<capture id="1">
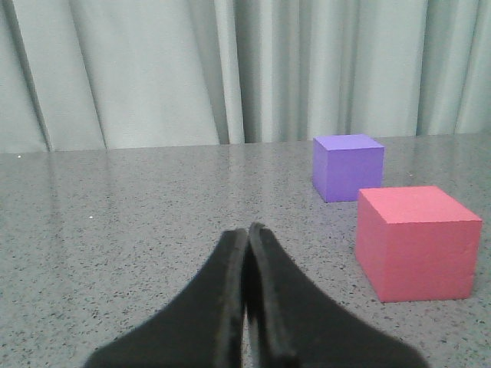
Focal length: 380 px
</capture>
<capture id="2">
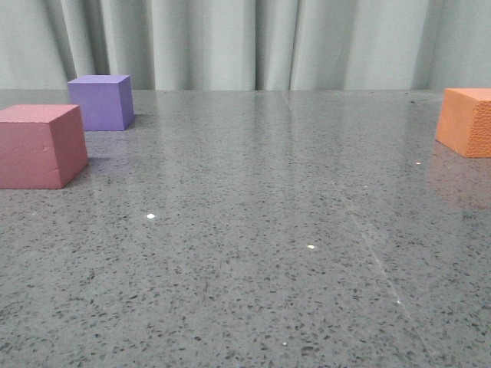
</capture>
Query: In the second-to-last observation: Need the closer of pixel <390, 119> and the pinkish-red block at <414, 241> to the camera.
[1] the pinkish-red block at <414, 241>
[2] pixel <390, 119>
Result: 1
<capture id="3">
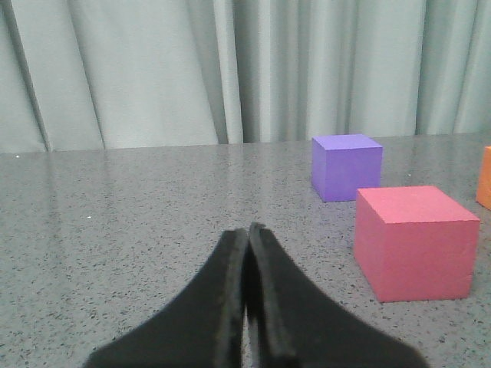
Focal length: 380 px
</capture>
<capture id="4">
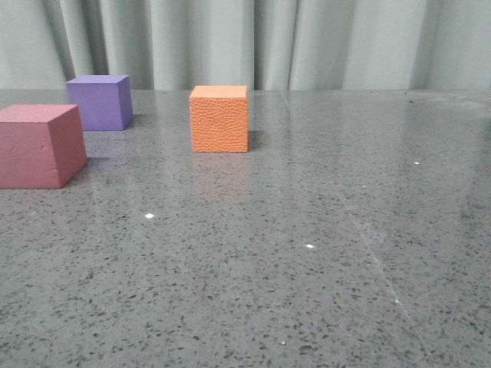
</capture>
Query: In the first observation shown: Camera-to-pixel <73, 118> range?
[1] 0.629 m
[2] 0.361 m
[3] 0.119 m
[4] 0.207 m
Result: 1
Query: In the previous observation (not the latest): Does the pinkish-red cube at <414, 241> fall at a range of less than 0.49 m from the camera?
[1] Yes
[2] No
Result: 1
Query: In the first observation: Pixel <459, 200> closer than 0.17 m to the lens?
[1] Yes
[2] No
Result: 2
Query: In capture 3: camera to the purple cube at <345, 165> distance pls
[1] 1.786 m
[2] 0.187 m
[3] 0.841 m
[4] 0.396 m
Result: 4
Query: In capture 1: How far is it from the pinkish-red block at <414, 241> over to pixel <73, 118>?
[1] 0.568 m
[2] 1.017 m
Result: 1
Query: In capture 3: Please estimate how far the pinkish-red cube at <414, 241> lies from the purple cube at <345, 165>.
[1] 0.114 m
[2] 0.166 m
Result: 2
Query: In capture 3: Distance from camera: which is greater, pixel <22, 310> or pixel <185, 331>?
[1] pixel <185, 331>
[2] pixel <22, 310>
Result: 2
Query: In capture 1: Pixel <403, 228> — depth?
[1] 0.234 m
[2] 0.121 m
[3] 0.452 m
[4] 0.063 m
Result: 1
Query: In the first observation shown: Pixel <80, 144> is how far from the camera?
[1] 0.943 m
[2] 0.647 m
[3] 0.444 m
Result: 2
